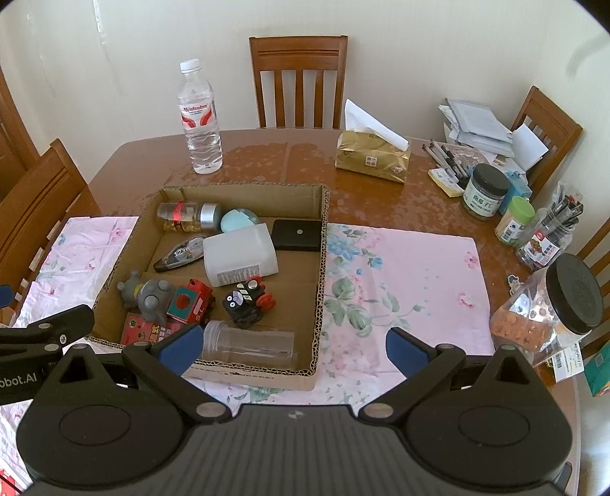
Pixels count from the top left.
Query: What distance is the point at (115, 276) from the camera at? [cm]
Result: 30.0 centimeters.
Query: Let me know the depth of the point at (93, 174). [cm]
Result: 151.8 centimeters.
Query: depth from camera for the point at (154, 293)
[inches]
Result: 11.7 inches.
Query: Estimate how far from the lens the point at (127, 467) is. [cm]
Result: 3.3 centimeters.
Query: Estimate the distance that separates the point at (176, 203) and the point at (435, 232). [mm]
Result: 399 millimeters.
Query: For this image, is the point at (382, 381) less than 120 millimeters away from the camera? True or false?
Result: False.
